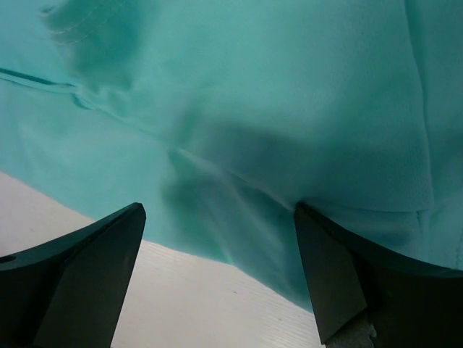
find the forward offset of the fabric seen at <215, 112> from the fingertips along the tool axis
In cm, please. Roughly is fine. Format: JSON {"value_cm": 3}
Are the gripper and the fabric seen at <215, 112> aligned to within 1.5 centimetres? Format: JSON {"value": false}
